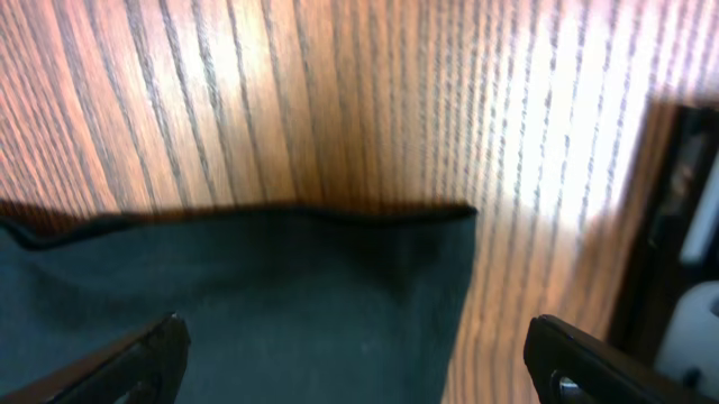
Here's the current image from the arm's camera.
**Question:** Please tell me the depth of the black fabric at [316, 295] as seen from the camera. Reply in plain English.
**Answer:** It's about 150mm away.

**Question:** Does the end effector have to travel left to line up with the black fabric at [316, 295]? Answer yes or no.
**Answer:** Yes

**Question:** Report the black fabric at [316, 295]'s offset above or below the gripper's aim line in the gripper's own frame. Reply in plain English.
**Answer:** The gripper should go 27mm down.

